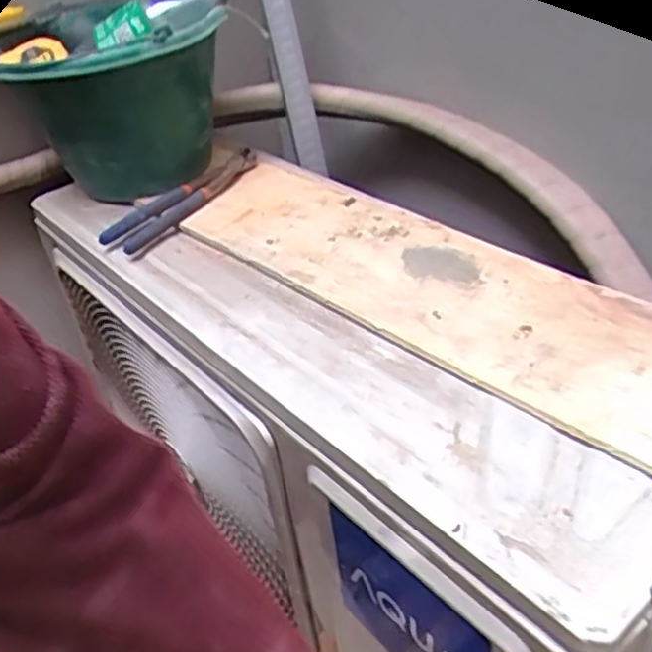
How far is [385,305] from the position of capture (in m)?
0.562

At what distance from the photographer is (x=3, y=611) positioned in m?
0.221

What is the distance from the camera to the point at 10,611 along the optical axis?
0.221 m

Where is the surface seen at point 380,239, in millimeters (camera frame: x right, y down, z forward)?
(51, -80, 626)

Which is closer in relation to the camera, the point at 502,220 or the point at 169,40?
the point at 169,40

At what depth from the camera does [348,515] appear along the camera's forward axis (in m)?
0.487

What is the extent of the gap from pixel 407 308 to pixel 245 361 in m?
0.140

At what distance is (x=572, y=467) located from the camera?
43.8cm

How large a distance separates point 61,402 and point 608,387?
0.371 m

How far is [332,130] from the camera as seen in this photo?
0.904m

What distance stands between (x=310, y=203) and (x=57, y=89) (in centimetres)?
26.8

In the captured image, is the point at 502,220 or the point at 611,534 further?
the point at 502,220

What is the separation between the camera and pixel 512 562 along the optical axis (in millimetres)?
391

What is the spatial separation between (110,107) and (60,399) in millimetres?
492

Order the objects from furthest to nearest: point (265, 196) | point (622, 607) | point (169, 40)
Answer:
point (265, 196)
point (169, 40)
point (622, 607)

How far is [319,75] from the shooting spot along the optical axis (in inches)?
34.68

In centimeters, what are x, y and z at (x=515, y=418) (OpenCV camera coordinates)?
(13.1, 6.4, 47.0)

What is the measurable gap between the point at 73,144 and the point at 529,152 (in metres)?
0.490

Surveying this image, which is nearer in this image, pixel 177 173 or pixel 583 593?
pixel 583 593

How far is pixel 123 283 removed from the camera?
0.671 meters

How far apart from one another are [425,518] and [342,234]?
308mm

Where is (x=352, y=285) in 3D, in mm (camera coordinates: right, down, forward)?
(23, -35, 590)

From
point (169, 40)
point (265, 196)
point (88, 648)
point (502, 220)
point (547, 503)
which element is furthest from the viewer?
point (502, 220)
